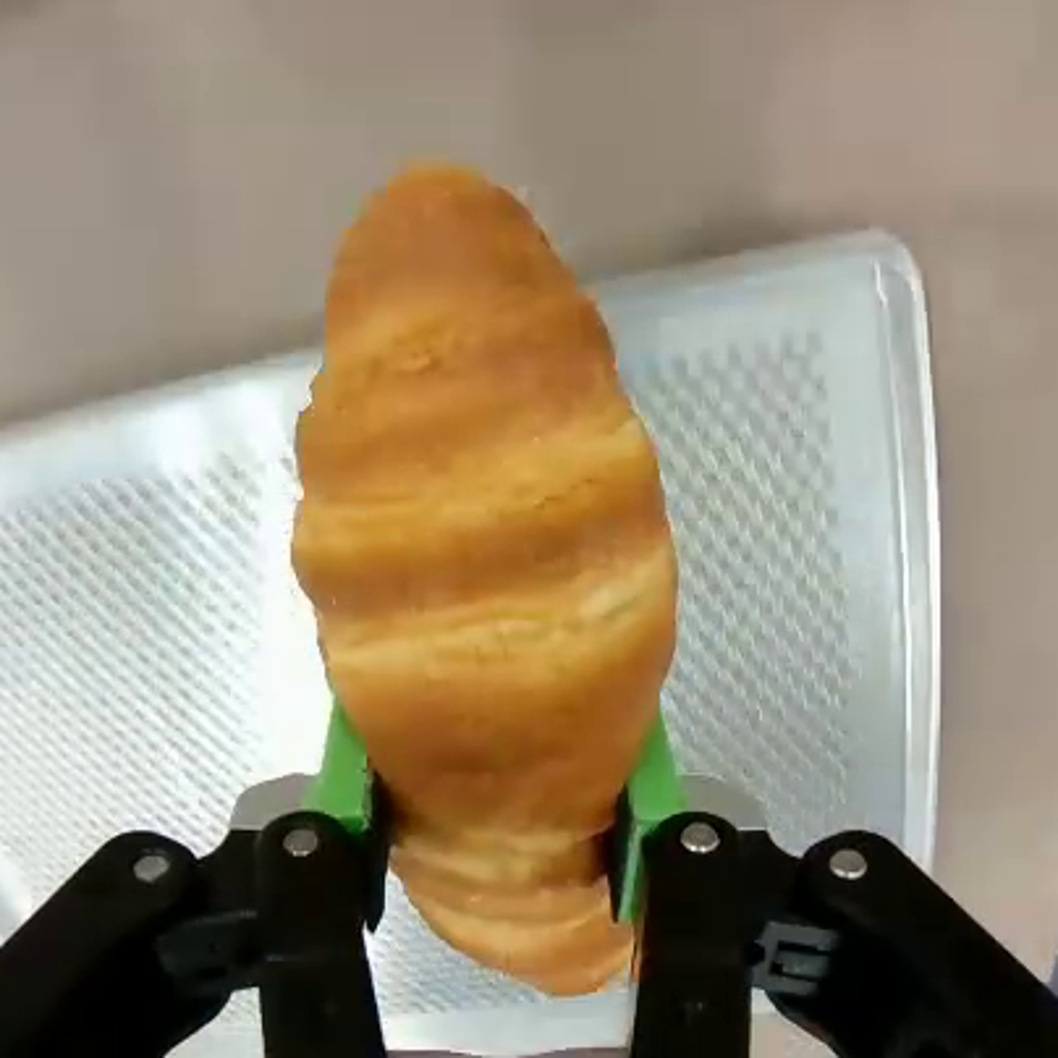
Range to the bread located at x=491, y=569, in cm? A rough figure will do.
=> 11 cm
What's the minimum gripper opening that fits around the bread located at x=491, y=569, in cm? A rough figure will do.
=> 5 cm
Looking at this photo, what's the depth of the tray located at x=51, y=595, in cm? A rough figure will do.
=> 30 cm
